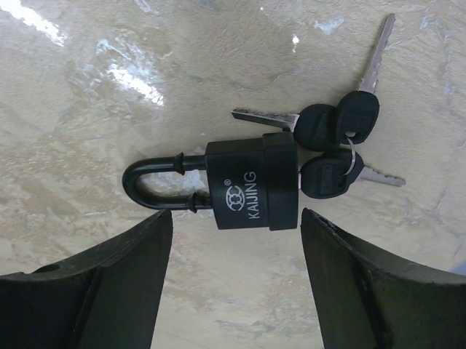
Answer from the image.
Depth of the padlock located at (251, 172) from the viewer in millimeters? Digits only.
147

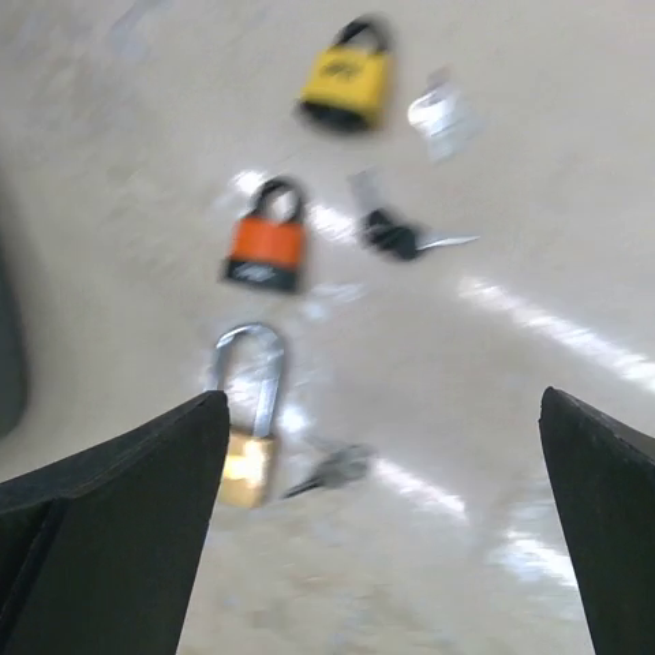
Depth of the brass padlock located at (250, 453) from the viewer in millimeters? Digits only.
346

